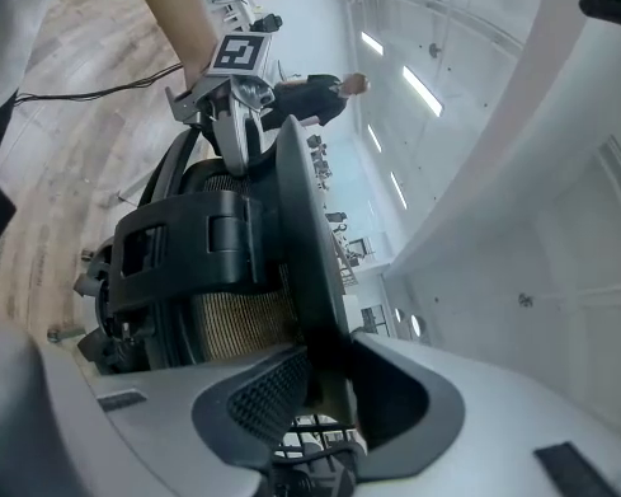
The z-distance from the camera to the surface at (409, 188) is 510 centimetres.
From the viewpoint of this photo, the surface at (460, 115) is 224 centimetres away.
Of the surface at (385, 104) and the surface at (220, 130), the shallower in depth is the surface at (220, 130).
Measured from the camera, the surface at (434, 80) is 241 centimetres away.
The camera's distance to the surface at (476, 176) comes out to 100 centimetres.
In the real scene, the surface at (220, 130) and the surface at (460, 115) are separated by 395 centimetres, point to point.
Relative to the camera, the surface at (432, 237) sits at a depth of 223 centimetres.
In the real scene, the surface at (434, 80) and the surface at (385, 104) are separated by 281 centimetres, point to point.
